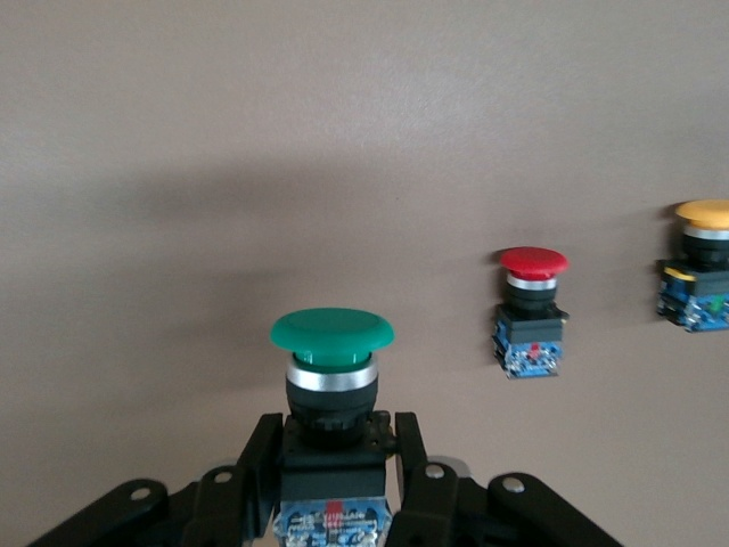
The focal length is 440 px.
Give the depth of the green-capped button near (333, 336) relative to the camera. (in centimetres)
13.0 cm

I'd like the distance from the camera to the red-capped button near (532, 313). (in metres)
0.262 m

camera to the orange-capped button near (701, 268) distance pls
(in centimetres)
26.1 cm

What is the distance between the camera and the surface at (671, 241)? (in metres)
0.279 m

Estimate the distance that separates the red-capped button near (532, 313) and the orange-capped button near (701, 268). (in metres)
0.105 m

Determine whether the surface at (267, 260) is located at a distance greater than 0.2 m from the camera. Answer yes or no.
yes

